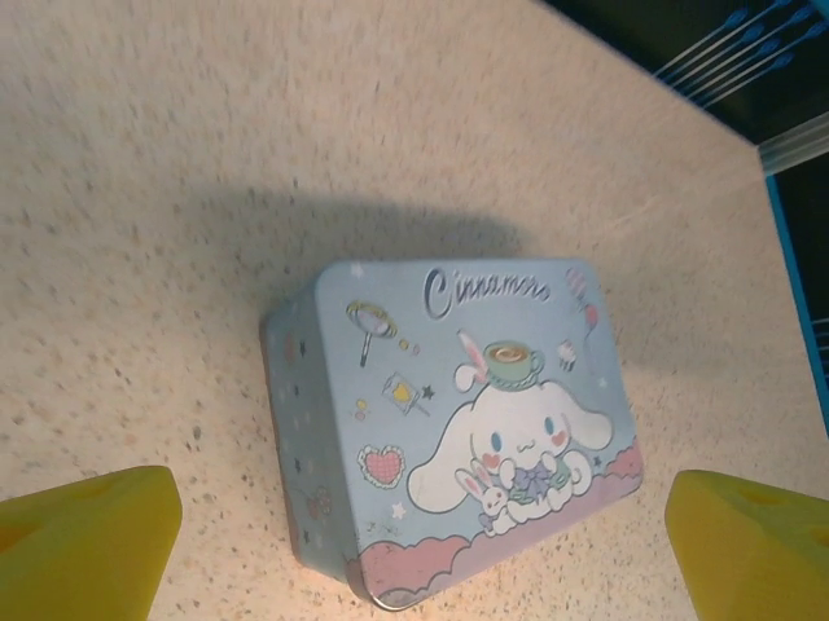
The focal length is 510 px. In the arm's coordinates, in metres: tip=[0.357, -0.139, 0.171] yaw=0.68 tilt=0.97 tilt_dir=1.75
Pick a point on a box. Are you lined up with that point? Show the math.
Box: pixel (454, 421)
Spot straight below the gripper: (209, 487)
Gap right in the picture ≈ 0.075 m
Gap up in the picture ≈ 0.028 m
Picture right, in the arm's axes = (cos(yaw), sin(yaw)) = (cos(0.68), sin(0.68)) = (0.778, 0.629)
Picture up, in the arm's axes = (-sin(yaw), cos(yaw)) = (-0.629, 0.778)
Move = gap right * picture right + gap up * picture up = 0.075 * (0.778, 0.629) + 0.028 * (-0.629, 0.778) = (0.041, 0.069) m
Target = tip + move = (0.357, -0.139) + (0.041, 0.069) = (0.398, -0.070) m
Distance to move = sqrt(0.041^2 + 0.069^2) = 0.080 m
Lined up (within 0.02 m)? 0.080 >= 0.02, so no
